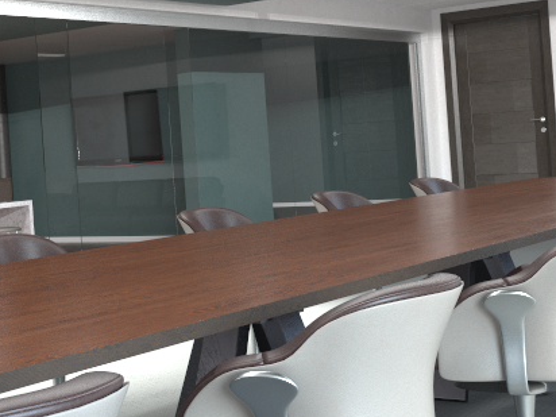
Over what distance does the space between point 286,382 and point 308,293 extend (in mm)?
464

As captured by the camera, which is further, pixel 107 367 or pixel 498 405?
pixel 107 367

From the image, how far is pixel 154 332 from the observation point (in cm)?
208

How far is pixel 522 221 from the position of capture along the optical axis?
404 cm

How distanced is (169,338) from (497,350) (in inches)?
46.1

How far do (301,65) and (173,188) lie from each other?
2.00 metres

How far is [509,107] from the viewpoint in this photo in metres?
11.3

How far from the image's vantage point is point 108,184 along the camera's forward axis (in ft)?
25.0

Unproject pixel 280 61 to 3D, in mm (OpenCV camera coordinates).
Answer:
(15, -1157, 9398)

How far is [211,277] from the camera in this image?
2.91m

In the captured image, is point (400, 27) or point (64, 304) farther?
point (400, 27)

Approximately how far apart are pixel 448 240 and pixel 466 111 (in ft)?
26.7

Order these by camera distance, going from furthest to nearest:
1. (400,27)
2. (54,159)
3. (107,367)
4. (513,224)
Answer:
(400,27)
(54,159)
(107,367)
(513,224)

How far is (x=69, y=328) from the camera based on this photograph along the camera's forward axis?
2183 mm

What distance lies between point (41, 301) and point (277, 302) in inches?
22.0

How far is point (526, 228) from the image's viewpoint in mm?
3766

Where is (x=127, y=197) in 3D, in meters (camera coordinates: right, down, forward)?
(-0.98, -0.07, 7.78)

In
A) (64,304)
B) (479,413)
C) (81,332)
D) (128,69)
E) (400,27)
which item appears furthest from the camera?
(400,27)

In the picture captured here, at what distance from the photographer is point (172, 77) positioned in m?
8.22

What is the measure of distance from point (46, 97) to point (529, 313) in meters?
4.72

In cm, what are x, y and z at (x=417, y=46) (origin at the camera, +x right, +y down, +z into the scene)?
(131, -153, 1142)

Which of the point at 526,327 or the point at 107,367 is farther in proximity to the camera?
the point at 107,367

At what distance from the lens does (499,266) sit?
4.76 meters
